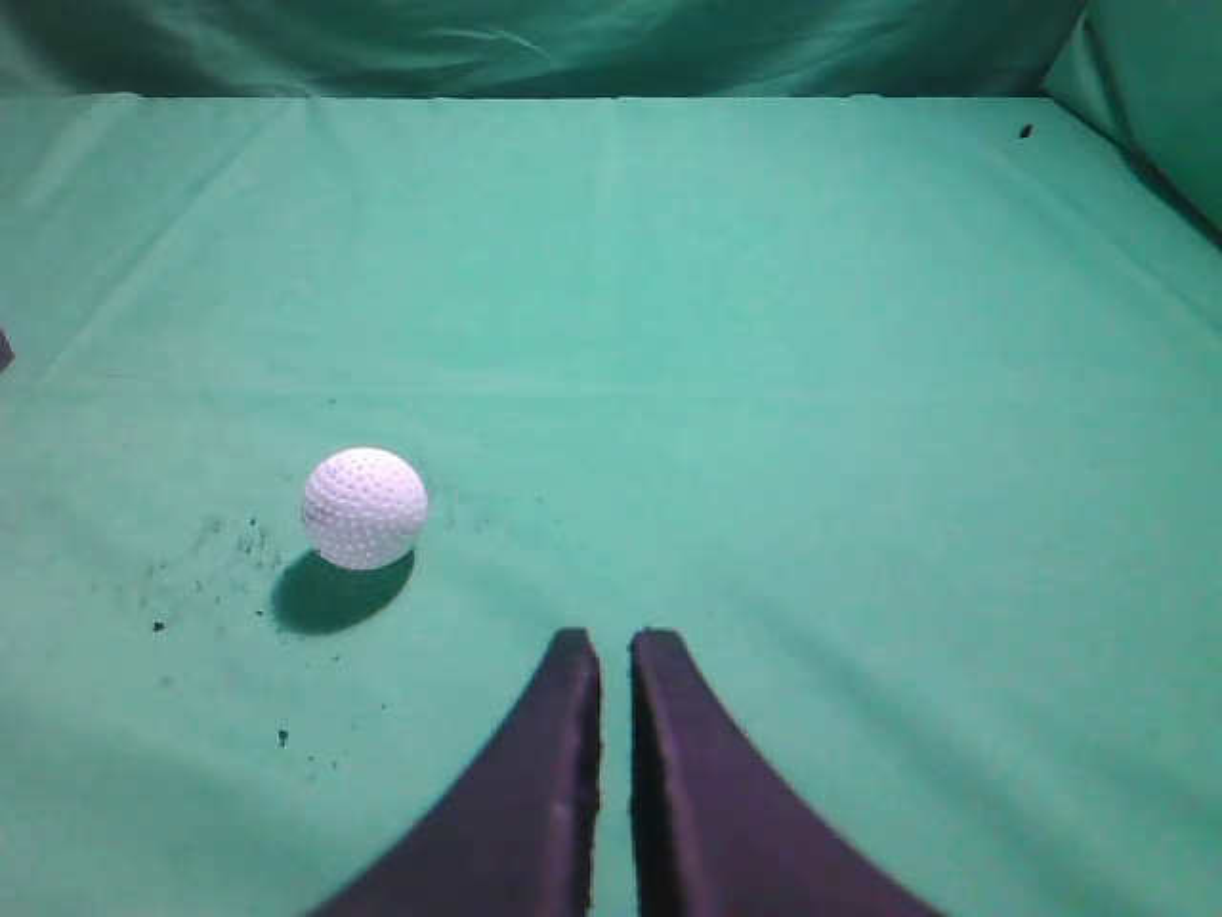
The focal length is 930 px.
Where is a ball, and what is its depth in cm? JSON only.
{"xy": [365, 509], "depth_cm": 29.5}
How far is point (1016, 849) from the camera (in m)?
0.24
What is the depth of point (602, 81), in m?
0.71
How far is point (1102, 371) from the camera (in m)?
0.40
